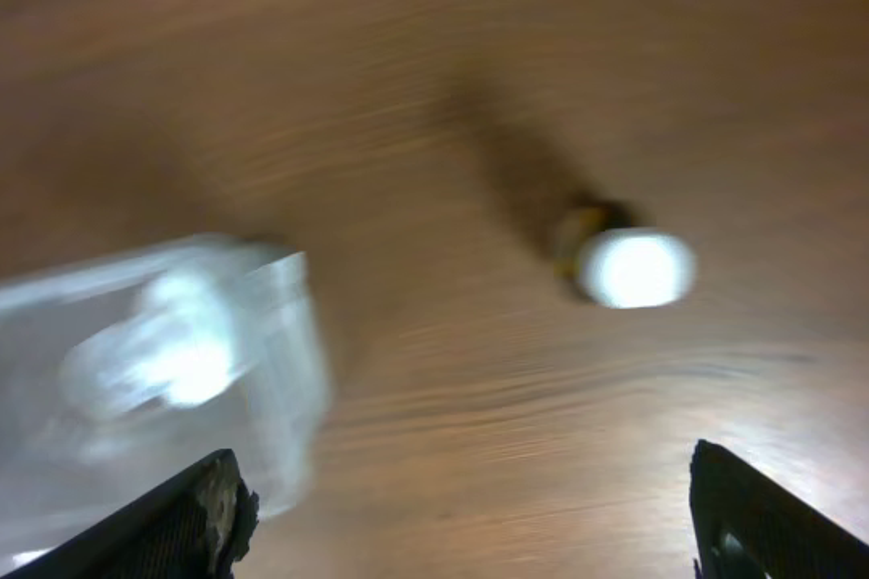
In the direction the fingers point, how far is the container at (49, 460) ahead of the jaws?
0.201 meters
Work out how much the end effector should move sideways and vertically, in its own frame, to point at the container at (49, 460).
0.276 meters to the left, 0.186 meters down
